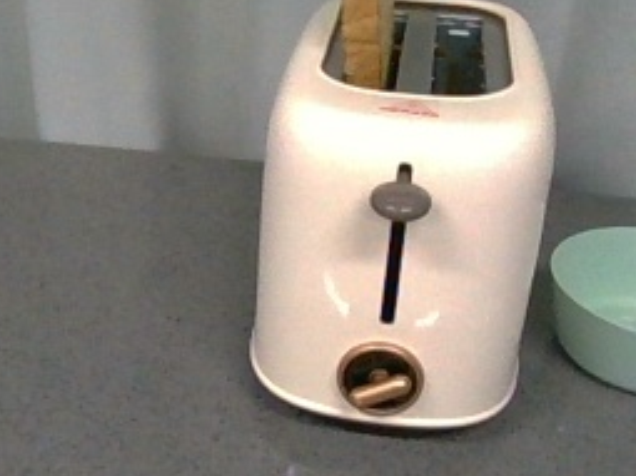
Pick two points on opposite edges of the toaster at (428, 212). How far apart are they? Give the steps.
Physical size: about 12.1 cm
Opposite edges: (263, 194), (541, 225)
Size in the image = sqrt((541 - 263)^2 + (225 - 194)^2) = 280 px
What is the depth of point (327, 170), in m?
0.412
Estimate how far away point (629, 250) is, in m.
0.597
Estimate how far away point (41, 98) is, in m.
0.777
